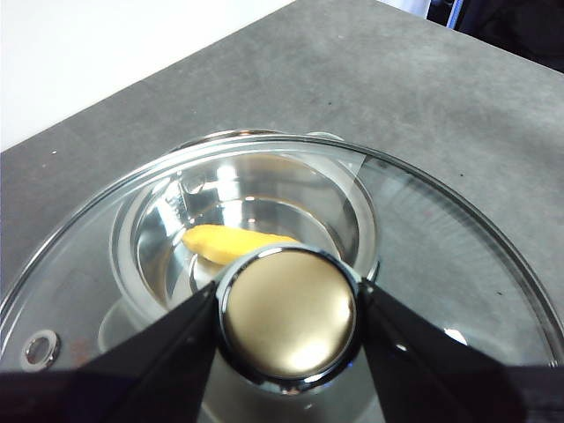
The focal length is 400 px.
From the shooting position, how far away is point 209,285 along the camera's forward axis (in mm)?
125

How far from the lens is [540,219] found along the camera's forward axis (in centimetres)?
53.6

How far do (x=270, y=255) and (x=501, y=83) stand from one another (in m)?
0.756

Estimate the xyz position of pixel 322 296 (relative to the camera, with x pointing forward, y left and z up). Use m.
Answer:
(0.114, -0.010, -0.024)

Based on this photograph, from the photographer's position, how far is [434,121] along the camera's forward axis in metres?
0.656

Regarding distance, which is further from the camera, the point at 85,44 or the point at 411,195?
the point at 85,44

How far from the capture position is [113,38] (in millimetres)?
643

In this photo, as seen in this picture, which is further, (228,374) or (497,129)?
(497,129)

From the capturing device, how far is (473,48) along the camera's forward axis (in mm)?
790

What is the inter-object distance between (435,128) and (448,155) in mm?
62

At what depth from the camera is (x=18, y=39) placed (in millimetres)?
537

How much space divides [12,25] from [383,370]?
636 millimetres

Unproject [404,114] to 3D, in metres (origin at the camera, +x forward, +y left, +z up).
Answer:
(0.666, -0.192, 0.163)

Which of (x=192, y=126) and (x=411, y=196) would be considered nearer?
(x=411, y=196)

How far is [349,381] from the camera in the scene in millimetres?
141

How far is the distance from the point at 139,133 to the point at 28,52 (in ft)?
0.581

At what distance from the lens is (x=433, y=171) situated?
0.587 m

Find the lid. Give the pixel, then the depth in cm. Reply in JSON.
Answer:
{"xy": [291, 263], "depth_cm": 11.9}
